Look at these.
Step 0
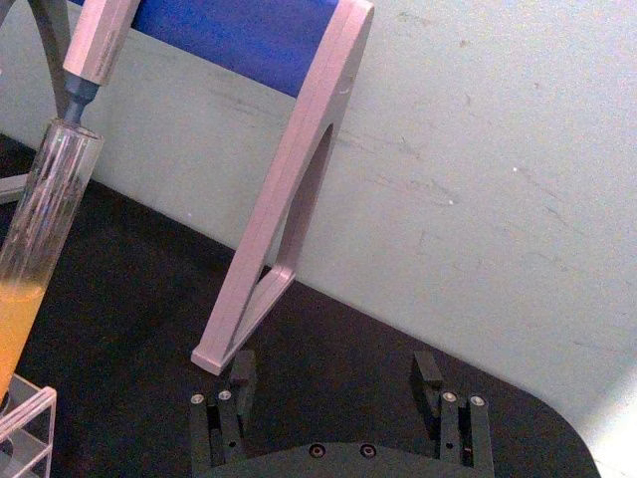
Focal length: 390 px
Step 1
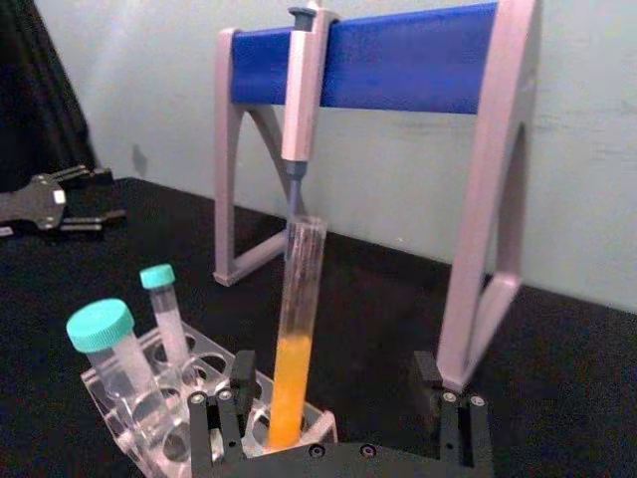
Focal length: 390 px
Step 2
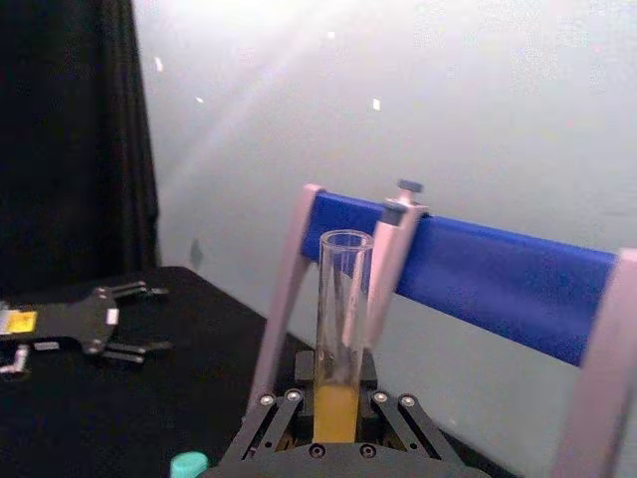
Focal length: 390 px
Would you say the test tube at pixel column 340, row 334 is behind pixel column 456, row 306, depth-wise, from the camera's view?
No
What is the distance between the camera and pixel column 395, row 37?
42.9 cm
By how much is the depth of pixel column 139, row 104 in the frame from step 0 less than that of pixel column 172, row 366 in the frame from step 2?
10.2 cm
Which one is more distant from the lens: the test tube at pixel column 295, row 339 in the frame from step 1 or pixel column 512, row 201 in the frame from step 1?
Pixel column 512, row 201 in the frame from step 1
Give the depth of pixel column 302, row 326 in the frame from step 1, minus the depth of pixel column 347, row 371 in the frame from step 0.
-14.9 cm
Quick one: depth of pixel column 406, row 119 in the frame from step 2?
43.5 cm
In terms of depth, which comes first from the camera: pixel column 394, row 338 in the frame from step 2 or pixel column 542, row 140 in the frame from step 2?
Pixel column 542, row 140 in the frame from step 2
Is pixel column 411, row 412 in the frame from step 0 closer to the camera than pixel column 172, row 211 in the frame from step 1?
Yes
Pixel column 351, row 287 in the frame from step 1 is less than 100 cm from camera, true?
Yes
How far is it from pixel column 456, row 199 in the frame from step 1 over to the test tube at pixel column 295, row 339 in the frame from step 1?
30.4 cm
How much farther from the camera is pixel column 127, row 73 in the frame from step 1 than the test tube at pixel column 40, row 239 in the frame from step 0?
59.0 cm
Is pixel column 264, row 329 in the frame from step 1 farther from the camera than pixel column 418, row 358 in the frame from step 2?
No
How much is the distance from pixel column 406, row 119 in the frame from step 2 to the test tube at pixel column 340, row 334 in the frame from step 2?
36.1 cm
